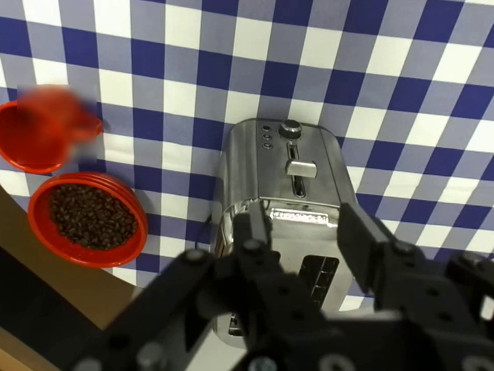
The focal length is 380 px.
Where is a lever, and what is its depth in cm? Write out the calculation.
Location: (301, 169)
Opposite edges: (286, 167), (317, 170)
Size in pixels = sqrt((317 - 286)**2 + (170 - 167)**2) = 31 px
Real size ~ 2.9 cm
Depth = focal length * real size / size in pixels = 380 * 2.9 / 31 = 35.5 cm
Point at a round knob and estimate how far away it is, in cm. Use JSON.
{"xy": [290, 128], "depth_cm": 44.0}
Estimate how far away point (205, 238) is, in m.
0.614
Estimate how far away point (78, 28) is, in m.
0.443
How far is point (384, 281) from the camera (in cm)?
11.4
